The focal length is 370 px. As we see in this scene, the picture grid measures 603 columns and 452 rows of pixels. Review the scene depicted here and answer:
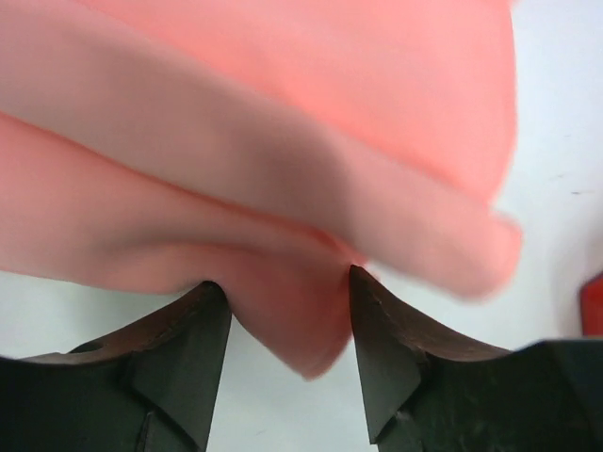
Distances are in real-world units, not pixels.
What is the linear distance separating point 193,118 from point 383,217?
77 millimetres

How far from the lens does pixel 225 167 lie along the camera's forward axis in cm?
12.5

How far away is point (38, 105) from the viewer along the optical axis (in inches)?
4.15

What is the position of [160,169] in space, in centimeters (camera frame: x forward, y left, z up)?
(12.0, 4.6, 1.9)

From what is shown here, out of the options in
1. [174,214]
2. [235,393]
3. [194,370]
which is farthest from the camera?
[235,393]

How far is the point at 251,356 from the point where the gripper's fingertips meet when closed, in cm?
4.2

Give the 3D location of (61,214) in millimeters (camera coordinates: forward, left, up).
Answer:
(114, 74, 4)

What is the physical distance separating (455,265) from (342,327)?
5.8 centimetres

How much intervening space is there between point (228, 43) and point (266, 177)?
47mm

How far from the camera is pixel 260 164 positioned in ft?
0.418

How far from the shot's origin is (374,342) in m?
0.091

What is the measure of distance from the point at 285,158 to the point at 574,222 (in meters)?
0.197

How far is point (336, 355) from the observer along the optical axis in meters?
0.159

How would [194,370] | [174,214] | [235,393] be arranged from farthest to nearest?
1. [235,393]
2. [174,214]
3. [194,370]

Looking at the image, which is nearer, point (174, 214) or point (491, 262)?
point (174, 214)

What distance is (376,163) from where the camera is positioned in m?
0.143

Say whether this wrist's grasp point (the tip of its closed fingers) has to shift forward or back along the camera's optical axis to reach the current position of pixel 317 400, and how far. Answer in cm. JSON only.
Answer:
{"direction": "forward", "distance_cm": 3.4}

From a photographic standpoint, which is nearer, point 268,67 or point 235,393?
point 268,67

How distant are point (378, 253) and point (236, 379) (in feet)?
0.271

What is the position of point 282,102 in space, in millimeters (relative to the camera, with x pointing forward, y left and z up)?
(132, 8, 45)

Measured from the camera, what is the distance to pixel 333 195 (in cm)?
13.4

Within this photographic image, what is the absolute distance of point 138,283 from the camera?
129 millimetres

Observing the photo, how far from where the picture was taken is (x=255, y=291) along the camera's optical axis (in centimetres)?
13.9

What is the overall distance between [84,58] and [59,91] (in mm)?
12

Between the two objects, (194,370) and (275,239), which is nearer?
(194,370)

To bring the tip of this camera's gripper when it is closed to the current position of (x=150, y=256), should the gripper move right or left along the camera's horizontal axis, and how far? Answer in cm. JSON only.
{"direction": "left", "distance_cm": 4.7}

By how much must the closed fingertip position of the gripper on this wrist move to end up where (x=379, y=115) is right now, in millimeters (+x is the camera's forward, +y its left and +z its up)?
(4, -36, 66)
